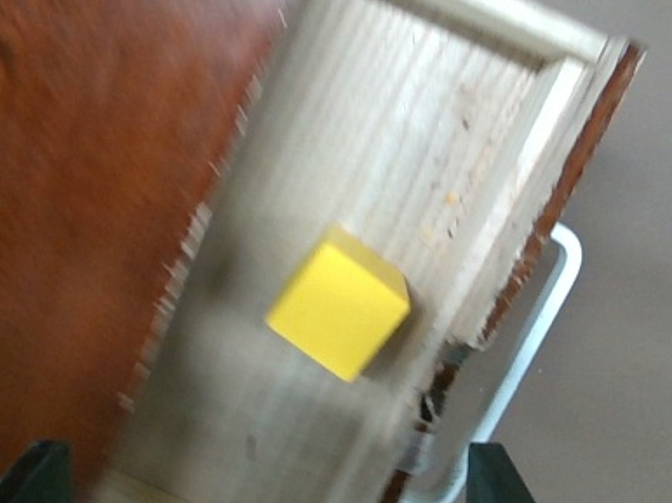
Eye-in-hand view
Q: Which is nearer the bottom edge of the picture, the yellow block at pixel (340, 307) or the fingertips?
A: The fingertips.
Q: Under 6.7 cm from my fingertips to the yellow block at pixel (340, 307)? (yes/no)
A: No.
